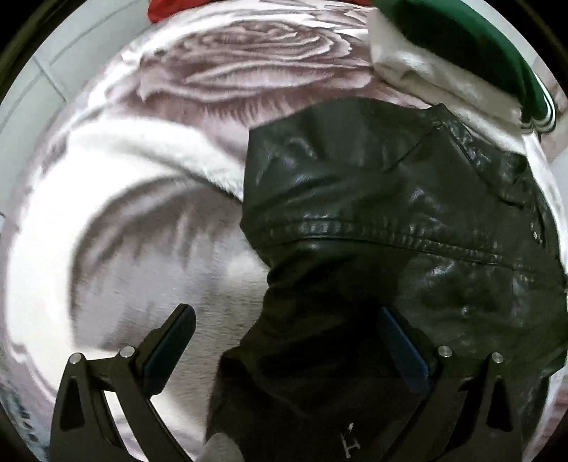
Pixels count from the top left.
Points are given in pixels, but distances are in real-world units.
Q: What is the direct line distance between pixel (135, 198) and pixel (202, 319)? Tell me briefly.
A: Between pixel (135, 198) and pixel (202, 319), the distance is 11.6 centimeters.
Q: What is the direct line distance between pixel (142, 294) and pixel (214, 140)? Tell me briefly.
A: Between pixel (142, 294) and pixel (214, 140), the distance is 13.6 centimeters.
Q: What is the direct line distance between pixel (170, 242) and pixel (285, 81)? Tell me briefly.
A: Between pixel (170, 242) and pixel (285, 81), the distance is 21.2 centimeters.
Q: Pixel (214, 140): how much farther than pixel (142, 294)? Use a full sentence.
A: Pixel (214, 140) sits deeper in the scene than pixel (142, 294), by 3.3 centimeters.
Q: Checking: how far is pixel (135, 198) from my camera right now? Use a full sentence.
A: The estimated depth of pixel (135, 198) from the camera is 15.3 centimeters.
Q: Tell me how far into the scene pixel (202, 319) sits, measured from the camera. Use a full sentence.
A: The distance from the camera to pixel (202, 319) comes out to 13.1 centimeters.
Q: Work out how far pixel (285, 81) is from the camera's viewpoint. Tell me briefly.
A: In camera coordinates, pixel (285, 81) has a depth of 20.8 centimeters.
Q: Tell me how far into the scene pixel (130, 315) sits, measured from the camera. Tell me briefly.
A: Pixel (130, 315) lies at roughly 12.7 centimeters from the camera.
